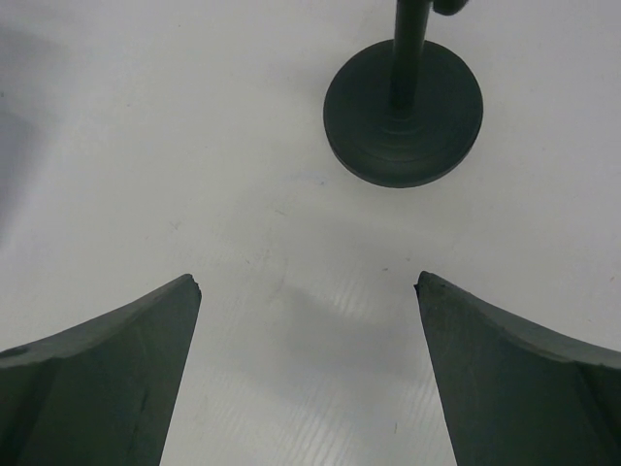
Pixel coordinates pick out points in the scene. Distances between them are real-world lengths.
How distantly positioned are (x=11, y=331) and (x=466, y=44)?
16.50 inches

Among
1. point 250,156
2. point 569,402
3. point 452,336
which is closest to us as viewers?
point 569,402

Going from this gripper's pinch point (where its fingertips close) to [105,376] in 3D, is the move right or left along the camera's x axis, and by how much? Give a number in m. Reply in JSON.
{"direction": "left", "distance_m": 0.044}

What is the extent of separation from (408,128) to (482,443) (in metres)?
0.212

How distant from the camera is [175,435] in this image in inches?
10.21

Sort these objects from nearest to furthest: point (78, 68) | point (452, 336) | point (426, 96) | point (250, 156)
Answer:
point (452, 336), point (426, 96), point (250, 156), point (78, 68)

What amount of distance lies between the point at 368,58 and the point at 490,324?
0.244m

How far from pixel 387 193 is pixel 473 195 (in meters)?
0.059

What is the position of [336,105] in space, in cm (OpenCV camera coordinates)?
(1.8, -9.8, 27.8)

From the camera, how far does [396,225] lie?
0.867 ft

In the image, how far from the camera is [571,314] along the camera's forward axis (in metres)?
0.234

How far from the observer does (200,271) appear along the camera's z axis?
281 millimetres

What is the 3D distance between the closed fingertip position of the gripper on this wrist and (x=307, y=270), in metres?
0.119

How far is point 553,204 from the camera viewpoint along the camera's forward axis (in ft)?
0.820

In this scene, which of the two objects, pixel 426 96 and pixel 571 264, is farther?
pixel 426 96

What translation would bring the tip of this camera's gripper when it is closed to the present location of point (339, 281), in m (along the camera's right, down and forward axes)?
(0.020, 0.012, 0.113)

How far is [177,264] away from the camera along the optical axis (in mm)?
285

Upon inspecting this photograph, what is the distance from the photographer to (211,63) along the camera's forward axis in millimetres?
318

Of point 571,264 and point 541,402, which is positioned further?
point 571,264

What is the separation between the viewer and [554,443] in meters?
0.069

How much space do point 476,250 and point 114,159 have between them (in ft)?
0.957

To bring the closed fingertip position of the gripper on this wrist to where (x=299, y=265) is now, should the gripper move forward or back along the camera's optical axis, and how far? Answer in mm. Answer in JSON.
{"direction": "forward", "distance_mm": 120}

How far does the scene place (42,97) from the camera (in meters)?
0.341

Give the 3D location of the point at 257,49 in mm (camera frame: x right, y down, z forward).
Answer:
(-45, -156, 313)

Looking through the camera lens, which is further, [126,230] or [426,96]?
[126,230]

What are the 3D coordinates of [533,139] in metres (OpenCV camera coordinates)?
(0.154, -0.069, 0.261)

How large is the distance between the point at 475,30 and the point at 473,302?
26.2cm
